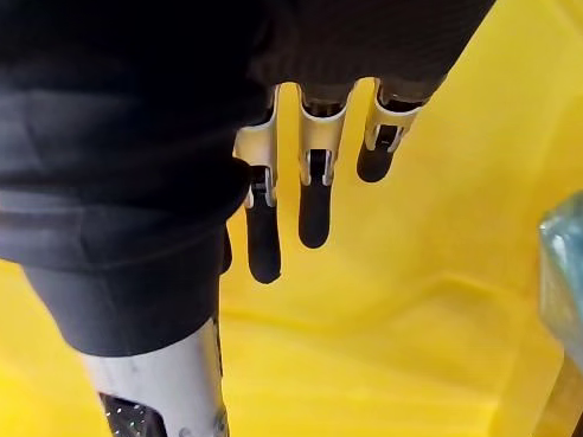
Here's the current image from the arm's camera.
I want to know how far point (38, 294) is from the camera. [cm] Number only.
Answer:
5.6
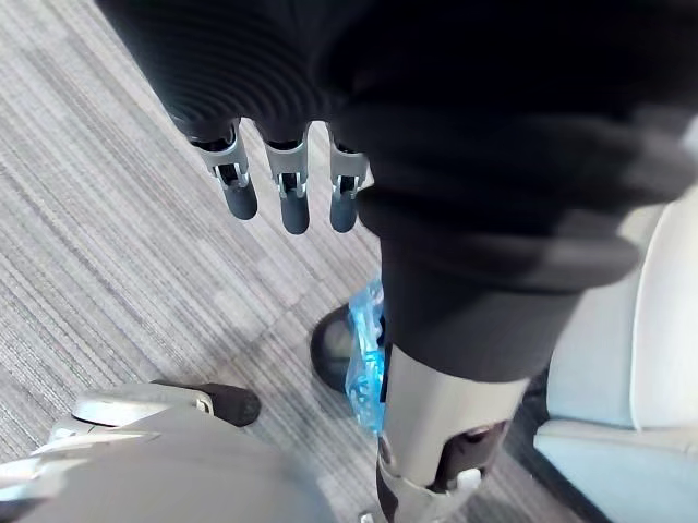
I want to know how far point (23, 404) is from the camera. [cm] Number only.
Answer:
42.7
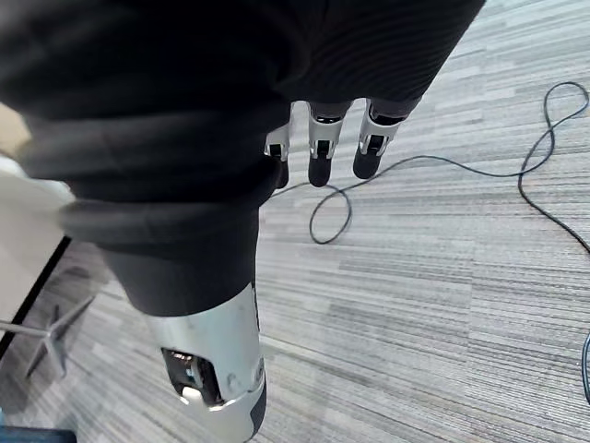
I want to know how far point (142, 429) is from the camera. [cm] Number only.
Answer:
74.8
